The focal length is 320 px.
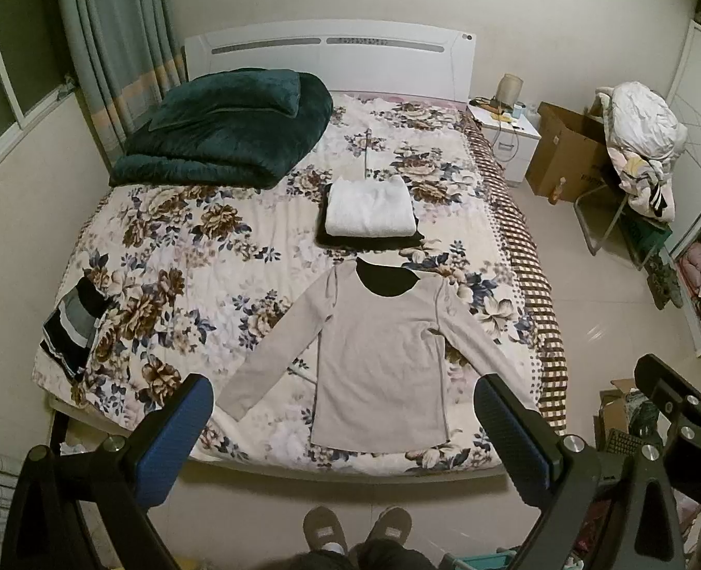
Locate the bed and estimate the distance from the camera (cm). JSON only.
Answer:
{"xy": [169, 262], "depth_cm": 81.5}

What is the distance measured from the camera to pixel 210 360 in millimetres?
672

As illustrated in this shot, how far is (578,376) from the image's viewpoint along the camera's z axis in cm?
111.1

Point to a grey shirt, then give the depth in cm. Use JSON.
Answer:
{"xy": [380, 362], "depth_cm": 68.5}

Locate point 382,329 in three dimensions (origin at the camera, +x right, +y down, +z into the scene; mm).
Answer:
(74, 104, 732)

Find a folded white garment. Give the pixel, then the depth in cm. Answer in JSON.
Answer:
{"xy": [370, 208], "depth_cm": 84.0}

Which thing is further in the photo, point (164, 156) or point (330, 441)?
point (164, 156)

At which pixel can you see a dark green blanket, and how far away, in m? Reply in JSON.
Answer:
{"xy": [231, 131], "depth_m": 0.965}

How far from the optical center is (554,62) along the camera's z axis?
4.176 feet

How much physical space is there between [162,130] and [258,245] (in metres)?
0.700

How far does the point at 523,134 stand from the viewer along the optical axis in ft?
4.723

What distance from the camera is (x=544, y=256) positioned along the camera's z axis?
4.880ft

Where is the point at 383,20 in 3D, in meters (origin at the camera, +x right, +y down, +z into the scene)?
(0.190, -1.414, 1.254)

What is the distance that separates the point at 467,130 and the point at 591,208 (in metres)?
1.217

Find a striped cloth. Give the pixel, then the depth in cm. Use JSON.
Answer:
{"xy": [73, 327], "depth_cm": 60.8}

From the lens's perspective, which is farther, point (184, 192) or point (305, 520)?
point (184, 192)

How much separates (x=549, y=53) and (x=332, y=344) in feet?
6.655

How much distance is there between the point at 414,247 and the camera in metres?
0.874

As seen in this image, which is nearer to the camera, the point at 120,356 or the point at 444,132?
the point at 120,356

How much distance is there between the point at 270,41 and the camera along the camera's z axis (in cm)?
134.2

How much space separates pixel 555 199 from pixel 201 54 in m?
2.389

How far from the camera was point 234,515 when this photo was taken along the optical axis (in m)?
0.782
